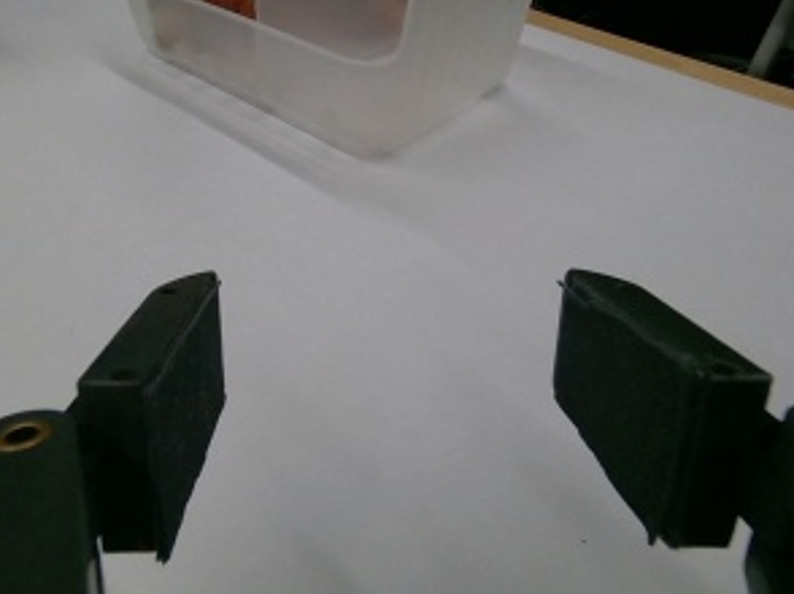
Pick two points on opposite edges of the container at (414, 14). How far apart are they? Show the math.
True span ≈ 22.2 cm
Edge pixels: (152, 51), (514, 51)
Span in the image = 514 − 152 = 362 px
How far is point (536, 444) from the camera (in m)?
0.179
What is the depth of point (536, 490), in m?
0.168
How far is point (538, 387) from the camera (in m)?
0.194
